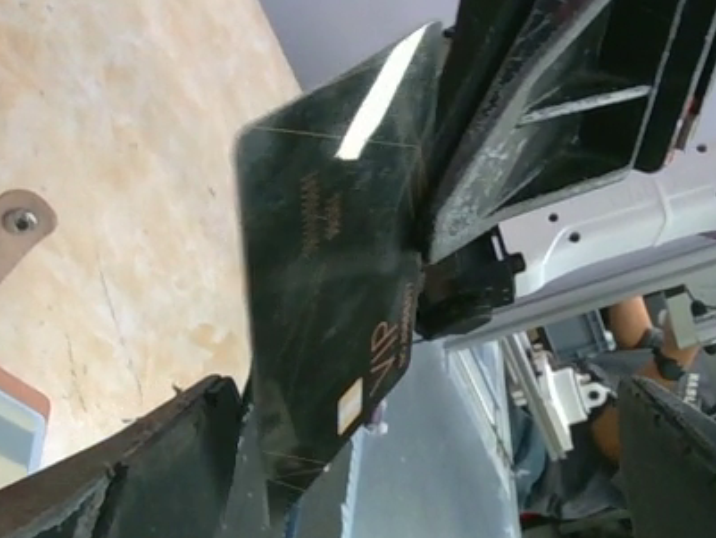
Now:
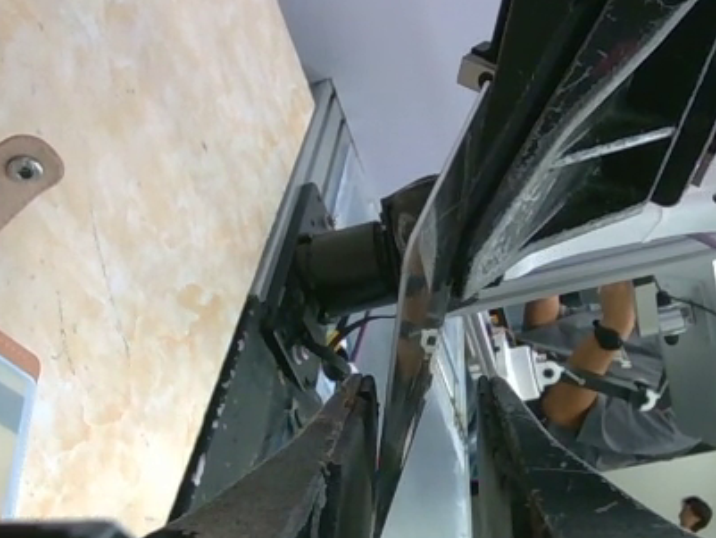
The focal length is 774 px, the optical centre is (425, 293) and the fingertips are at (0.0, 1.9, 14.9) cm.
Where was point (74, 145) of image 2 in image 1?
[78, 199]
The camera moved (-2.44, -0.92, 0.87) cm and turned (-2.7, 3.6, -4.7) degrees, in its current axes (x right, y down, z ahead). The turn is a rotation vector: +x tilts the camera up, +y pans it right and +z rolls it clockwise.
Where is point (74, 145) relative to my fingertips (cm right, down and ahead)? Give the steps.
In image 1: (78, 199)
Lens distortion: small
With the camera's turn undone = (78, 199) rotated by (2.7, -3.6, 4.7) degrees = (26, 127)
Shift in x = 26 - 74 = -48 px
Pixels from centre = 26 - 425 = -399 px
Depth = (focal length * move right - pixels from centre * move ahead) / shift = (774 * (-2.44) - (-399) * 0.87) / (-48) = (-1888.56 - (-347.13)) / (-48) = -1541.43 / (-48) = 32.1 cm
Right of the camera: about -14.7 cm
Down from the camera: about -6.2 cm
Offset = (right, down, depth) - fingertips = (-14.7, -6.2, 32.1) - (0.0, 1.9, 14.9) = (-14.7, -8.1, 17.2) cm
Is that point where the fingertips would close? no
